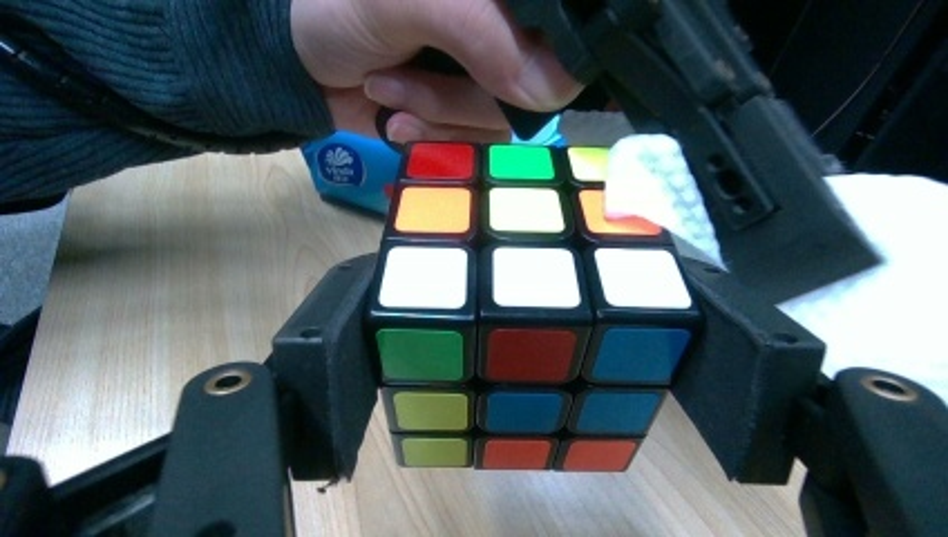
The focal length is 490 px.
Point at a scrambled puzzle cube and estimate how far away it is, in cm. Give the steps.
Pixel: (535, 316)
Edges: (370, 303), (698, 311)
Apparent span = sqrt((698 - 370)^2 + (311 - 303)^2) = 328 px
Physical span: about 5.4 cm
Distance = focal length * physical span / apparent span = 490 * 5.4 / 328 = 8.1 cm
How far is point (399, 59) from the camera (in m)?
0.147
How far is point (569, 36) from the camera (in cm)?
9.9
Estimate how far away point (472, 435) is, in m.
0.099
